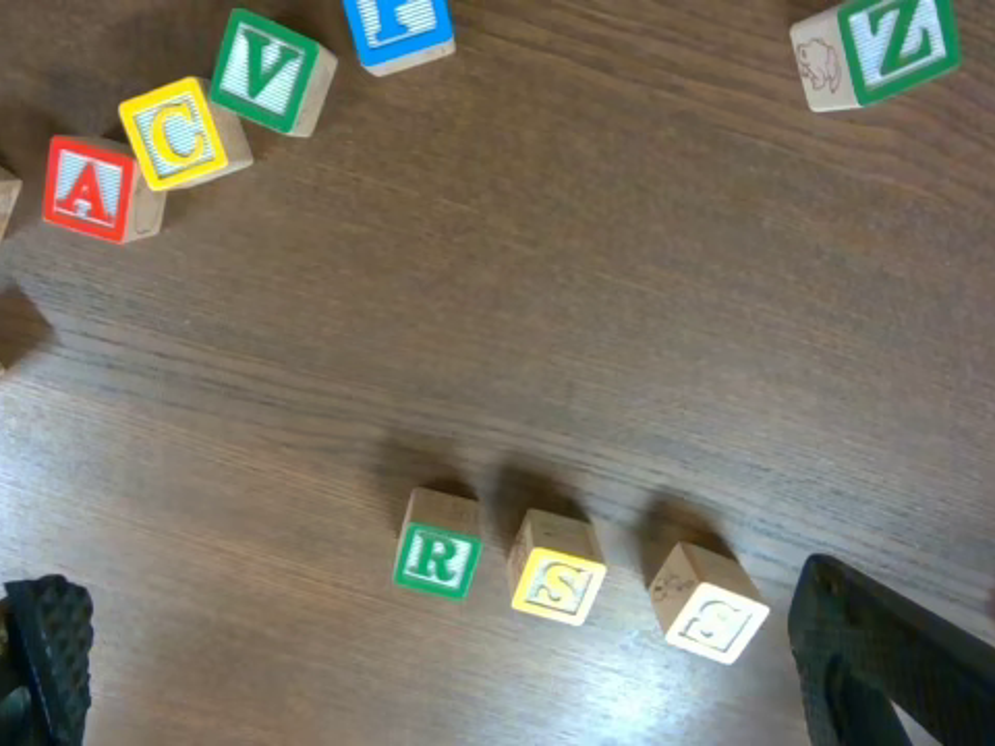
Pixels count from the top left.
1. To get the small cube at (712, 610) sliding away from the green-bordered cube at (877, 44), which side of it do I hit, right or left, camera view?
a: left
b: right
b: right
2. Sweeping your gaze from the left side of the picture, which of the small cube at (712, 610) or the green-bordered cube at (877, 44) would you notice later?
a: the green-bordered cube
b: the small cube
a: the green-bordered cube
3. Which of the small cube at (712, 610) or the green-bordered cube at (877, 44) has the larger y coordinate if y increases downward in the image?
a: the small cube
b: the green-bordered cube
a: the small cube
4. Scrolling through this picture from its lower end, which of the small cube at (712, 610) or the green-bordered cube at (877, 44) do you come across first?
a: the small cube
b: the green-bordered cube
a: the small cube
